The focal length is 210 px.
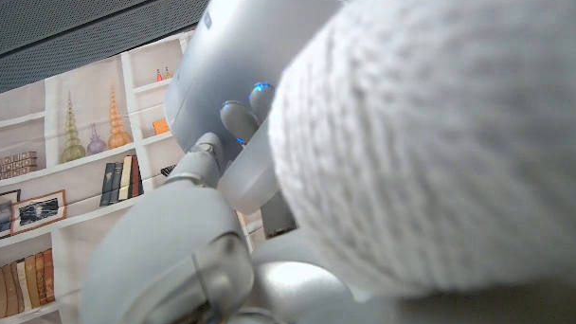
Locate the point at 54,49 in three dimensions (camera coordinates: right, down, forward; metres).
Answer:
(-1.198, -0.528, 1.038)

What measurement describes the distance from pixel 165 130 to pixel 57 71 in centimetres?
115.6

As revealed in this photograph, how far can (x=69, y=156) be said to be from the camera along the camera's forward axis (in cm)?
50.8

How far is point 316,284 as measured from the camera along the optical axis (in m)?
0.055

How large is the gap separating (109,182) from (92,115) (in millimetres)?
196

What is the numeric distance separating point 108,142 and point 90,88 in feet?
0.582

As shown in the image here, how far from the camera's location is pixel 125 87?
0.587m

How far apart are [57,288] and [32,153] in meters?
0.322

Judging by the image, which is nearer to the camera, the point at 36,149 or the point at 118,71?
the point at 36,149

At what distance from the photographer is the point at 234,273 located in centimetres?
5.2

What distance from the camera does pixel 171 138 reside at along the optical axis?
54.6 cm

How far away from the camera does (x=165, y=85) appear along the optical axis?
0.601 metres

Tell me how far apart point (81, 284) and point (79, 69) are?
1.780 feet

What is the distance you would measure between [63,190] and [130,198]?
0.162 metres

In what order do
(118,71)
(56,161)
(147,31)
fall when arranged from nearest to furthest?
(56,161), (118,71), (147,31)

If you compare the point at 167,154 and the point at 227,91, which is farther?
the point at 167,154

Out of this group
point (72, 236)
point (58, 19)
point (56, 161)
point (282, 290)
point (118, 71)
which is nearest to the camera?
point (282, 290)

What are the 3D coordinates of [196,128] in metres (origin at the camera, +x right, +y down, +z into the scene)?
(-0.062, -0.021, 0.140)

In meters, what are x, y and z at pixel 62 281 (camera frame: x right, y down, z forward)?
(-0.480, 0.234, 0.417)

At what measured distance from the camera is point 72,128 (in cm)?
53.3

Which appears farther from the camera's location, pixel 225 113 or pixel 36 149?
pixel 36 149

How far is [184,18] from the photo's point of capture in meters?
1.284

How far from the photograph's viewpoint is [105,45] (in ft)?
3.766
